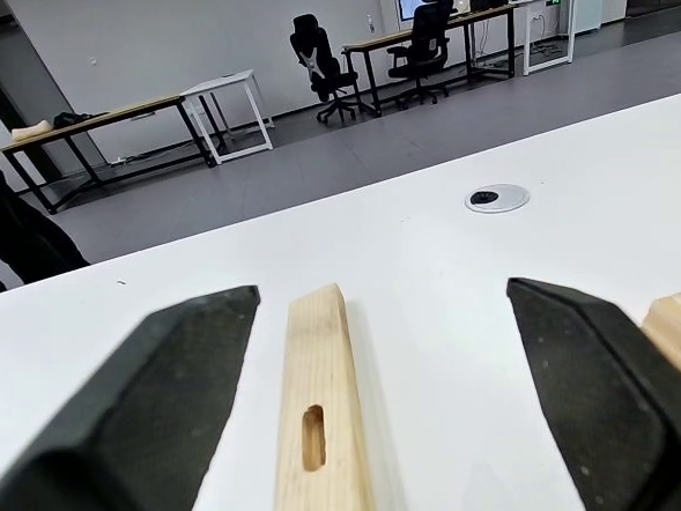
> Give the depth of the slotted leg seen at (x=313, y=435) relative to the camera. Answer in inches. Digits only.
6.7
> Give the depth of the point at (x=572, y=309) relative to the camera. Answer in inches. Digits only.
2.6
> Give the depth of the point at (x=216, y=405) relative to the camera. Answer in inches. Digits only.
2.8
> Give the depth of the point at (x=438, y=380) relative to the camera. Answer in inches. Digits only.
7.6
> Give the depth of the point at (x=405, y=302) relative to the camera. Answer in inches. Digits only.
10.3
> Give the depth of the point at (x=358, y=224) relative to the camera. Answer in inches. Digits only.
15.1
